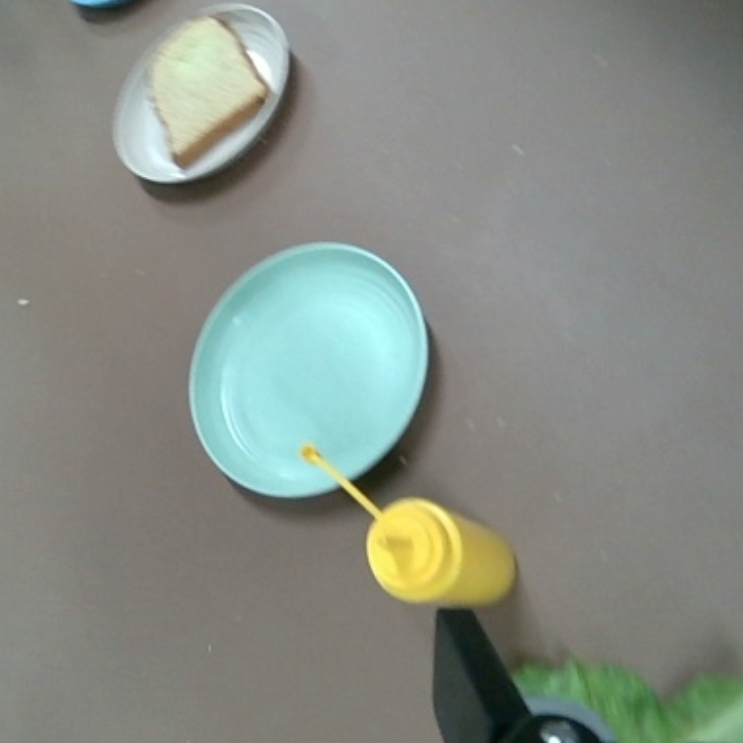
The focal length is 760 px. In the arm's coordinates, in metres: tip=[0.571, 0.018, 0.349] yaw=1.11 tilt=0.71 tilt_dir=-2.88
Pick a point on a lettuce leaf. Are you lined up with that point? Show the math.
Lettuce leaf: pixel (718, 708)
Going straight down, the gripper lands at: (542, 644)
Gap right in the picture ≈ 0.086 m
Gap up in the picture ≈ -0.033 m
Picture right, in the arm's axes = (cos(yaw), sin(yaw)) = (cos(1.11), sin(1.11)) = (0.445, 0.896)
Picture up, in the arm's axes = (-sin(yaw), cos(yaw)) = (-0.896, 0.445)
Move = gap right × picture right + gap up × picture up = 0.086 × (0.445, 0.896) + (-0.033) × (-0.896, 0.445) = (0.068, 0.062) m
Goal = tip + move = (0.571, 0.018) + (0.068, 0.062) = (0.639, 0.080) m
Length of the move = √(0.068² + 0.062²) = 0.092 m
Lined up (within 0.02 m)? 0.092 ≥ 0.02, so no
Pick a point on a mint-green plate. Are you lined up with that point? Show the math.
Mint-green plate: pixel (311, 348)
Going straight down, the gripper lands at: (542, 644)
Gap right in the picture ≈ -0.143 m
Gap up in the picture ≈ 0.223 m
Picture right, in the arm's axes = (cos(yaw), sin(yaw)) = (cos(1.11), sin(1.11)) = (0.445, 0.896)
Picture up, in the arm's axes = (-sin(yaw), cos(yaw)) = (-0.896, 0.445)
Move = gap right × picture right + gap up × picture up = -0.143 × (0.445, 0.896) + 0.223 × (-0.896, 0.445) = (-0.263, -0.029) m
Goal = tip + move = (0.571, 0.018) + (-0.263, -0.029) = (0.308, -0.011) m
Length of the move = √((-0.263)² + (-0.029)²) = 0.265 m
Lined up (within 0.02 m)? 0.265 ≥ 0.02, so no
